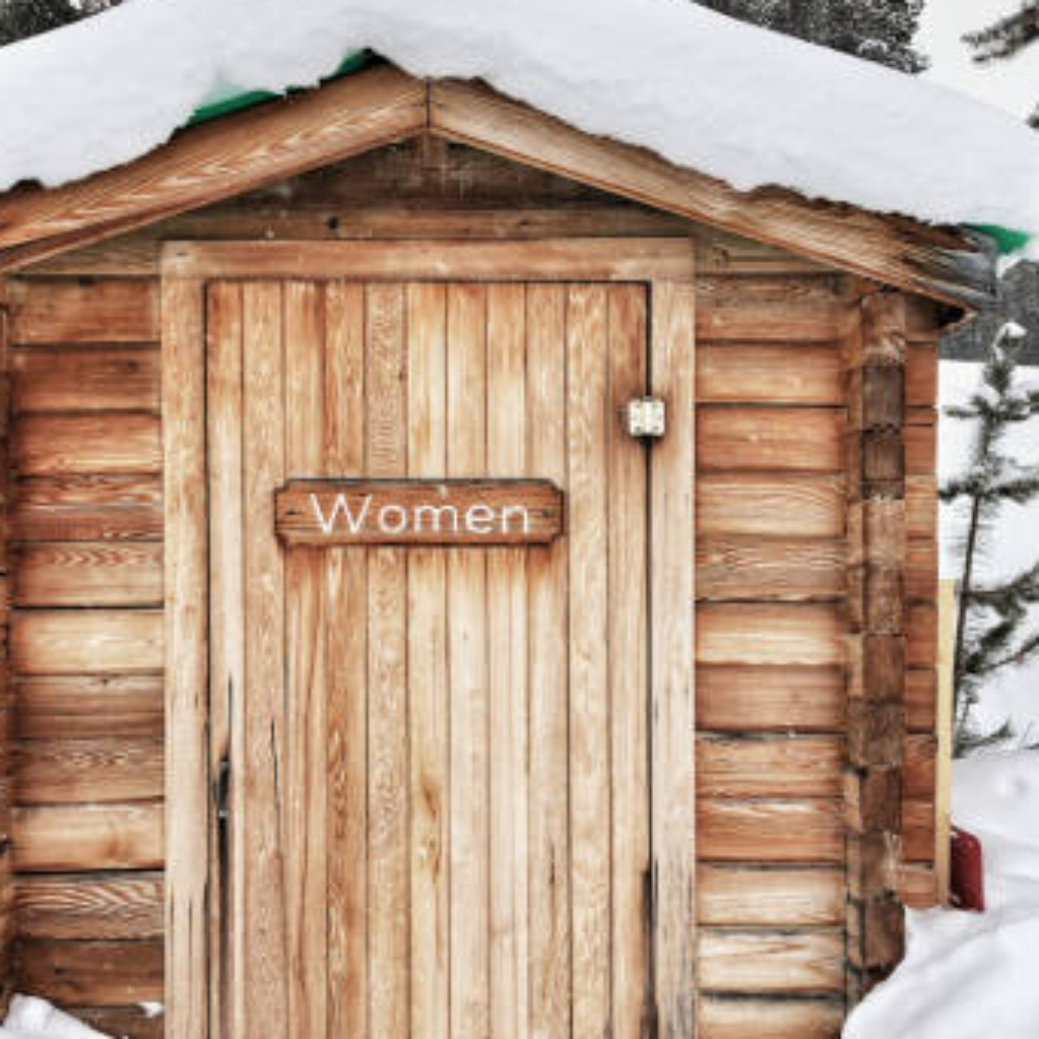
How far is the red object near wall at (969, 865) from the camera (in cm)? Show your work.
Opposite edges: (965, 829), (968, 912)
True size ≈ 24.8 cm
Size in the image = √((968 - 965)² + (912 - 829)²) = 83 px
Focal length ≈ 1110 px
Depth = focal length × true size / size in the image = 1110 × 24.8 / 83 = 331.7 cm
